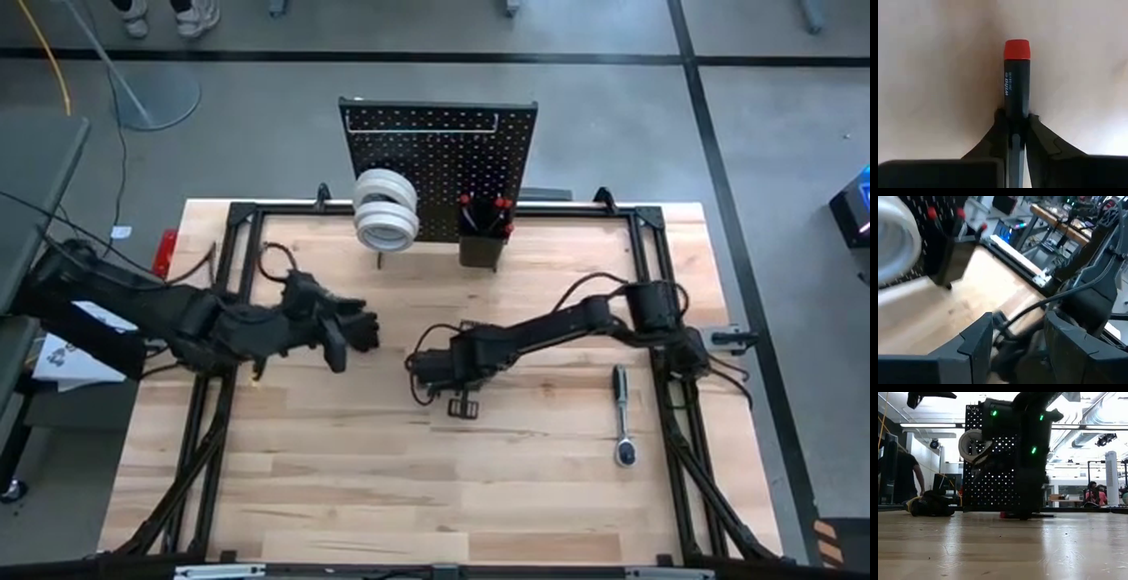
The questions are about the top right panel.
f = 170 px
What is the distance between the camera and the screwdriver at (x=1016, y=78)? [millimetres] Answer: 84 millimetres
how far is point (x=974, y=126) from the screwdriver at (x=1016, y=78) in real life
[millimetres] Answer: 38 millimetres
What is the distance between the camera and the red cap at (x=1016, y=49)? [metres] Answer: 0.082 metres
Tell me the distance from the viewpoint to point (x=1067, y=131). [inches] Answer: 4.4 inches
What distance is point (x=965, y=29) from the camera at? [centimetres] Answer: 8.6 centimetres
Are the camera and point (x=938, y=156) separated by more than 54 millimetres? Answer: Yes
